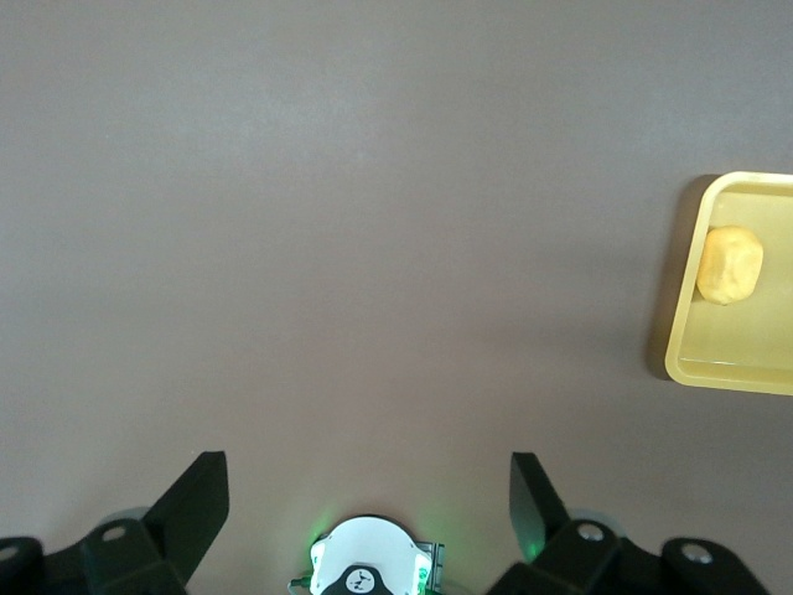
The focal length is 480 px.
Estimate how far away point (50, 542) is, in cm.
81.1
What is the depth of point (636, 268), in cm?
59.3
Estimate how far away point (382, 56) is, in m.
0.569
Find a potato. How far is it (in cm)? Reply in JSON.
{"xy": [731, 263], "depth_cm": 53.7}
